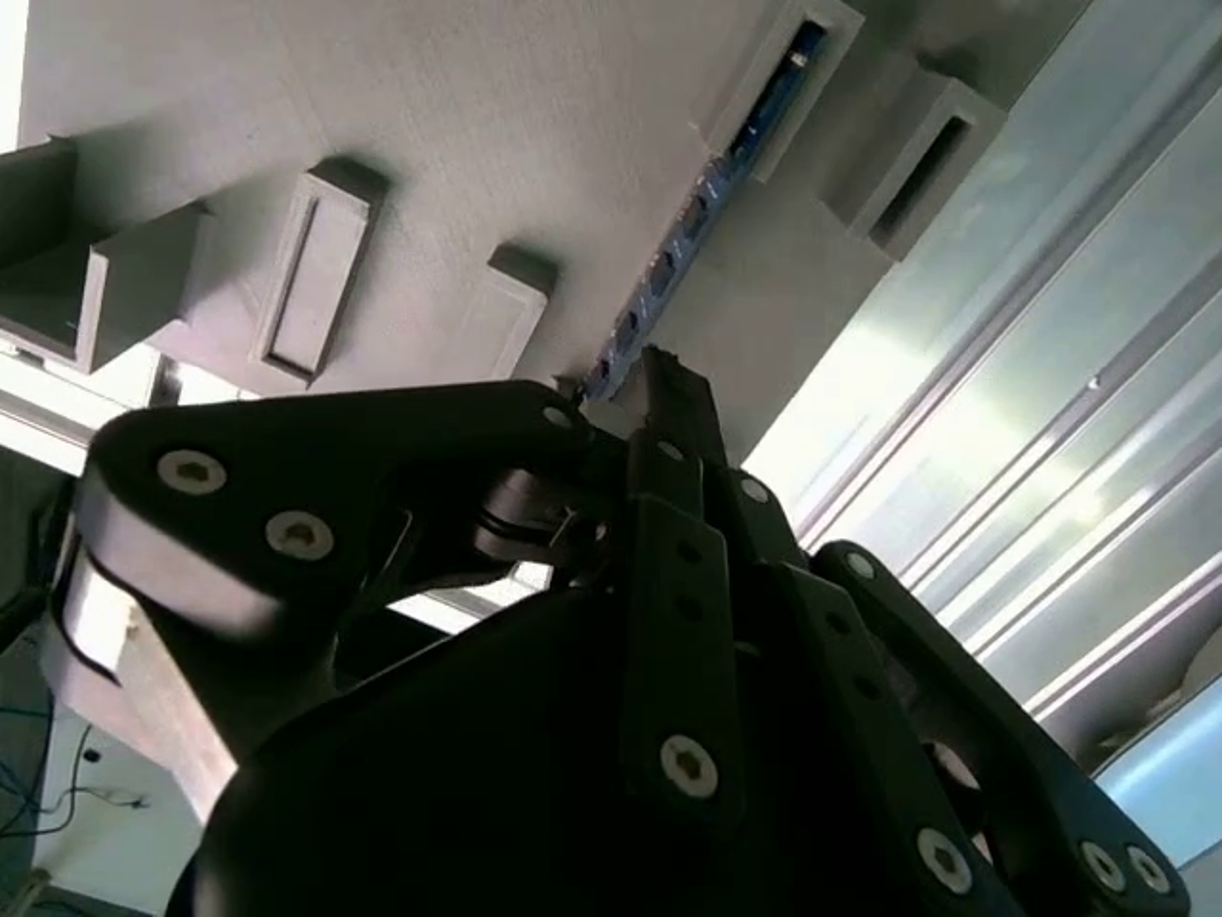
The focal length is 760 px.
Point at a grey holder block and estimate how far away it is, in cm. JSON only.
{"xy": [337, 199], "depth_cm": 17.7}
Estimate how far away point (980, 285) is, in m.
0.196
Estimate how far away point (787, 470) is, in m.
0.229
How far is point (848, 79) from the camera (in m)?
0.168
